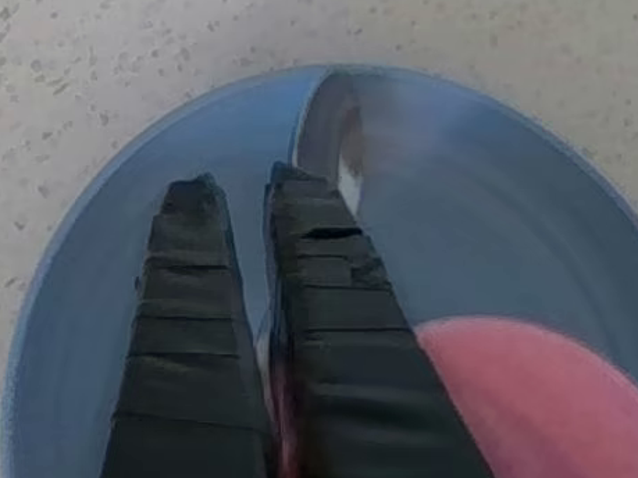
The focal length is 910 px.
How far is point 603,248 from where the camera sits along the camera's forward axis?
271mm

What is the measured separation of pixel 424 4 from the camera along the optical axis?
0.305 meters

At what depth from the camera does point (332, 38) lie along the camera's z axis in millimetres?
289

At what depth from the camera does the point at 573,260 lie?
27.0 centimetres

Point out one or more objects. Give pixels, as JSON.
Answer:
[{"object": "spoon", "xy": [327, 135]}]

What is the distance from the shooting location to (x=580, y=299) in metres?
0.270

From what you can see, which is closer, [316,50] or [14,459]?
[14,459]

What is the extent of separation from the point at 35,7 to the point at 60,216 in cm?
6.4

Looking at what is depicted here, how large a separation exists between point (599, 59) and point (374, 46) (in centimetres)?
8.1

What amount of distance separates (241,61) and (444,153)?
0.216ft

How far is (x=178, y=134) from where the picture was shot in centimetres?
23.3

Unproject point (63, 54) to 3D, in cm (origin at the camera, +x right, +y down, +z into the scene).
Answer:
(-7.4, -5.4, 25.5)

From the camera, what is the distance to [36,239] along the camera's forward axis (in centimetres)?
23.9

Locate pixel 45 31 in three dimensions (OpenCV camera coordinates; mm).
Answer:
(-80, -61, 255)

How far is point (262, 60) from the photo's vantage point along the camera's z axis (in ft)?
0.911

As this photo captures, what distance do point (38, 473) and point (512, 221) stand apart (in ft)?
0.486

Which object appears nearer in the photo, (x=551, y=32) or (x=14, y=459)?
(x=14, y=459)
